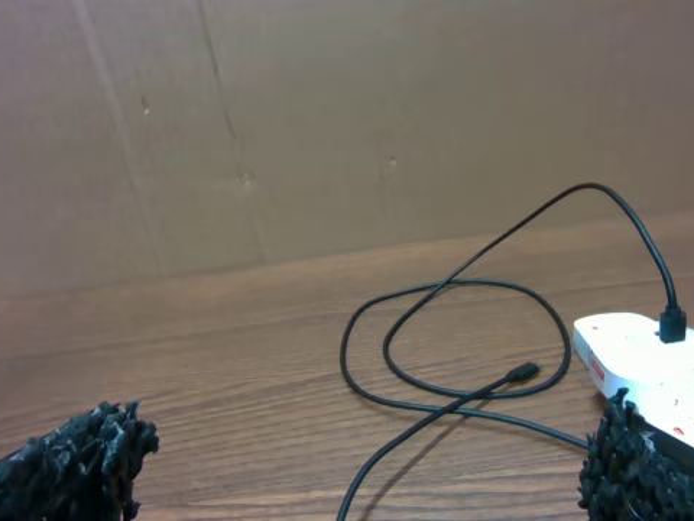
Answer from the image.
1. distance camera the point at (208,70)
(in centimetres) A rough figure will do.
Approximately 56cm
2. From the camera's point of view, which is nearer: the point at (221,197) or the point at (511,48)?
The point at (511,48)
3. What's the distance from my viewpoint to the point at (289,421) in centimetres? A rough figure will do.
Approximately 37cm
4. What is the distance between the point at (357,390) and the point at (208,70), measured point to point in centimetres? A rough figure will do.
Approximately 41cm
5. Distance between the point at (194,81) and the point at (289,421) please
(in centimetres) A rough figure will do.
Approximately 41cm
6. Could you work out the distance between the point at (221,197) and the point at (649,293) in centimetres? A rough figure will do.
Approximately 50cm
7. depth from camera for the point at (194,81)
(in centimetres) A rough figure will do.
Approximately 56cm
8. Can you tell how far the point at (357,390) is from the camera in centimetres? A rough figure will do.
Approximately 38cm
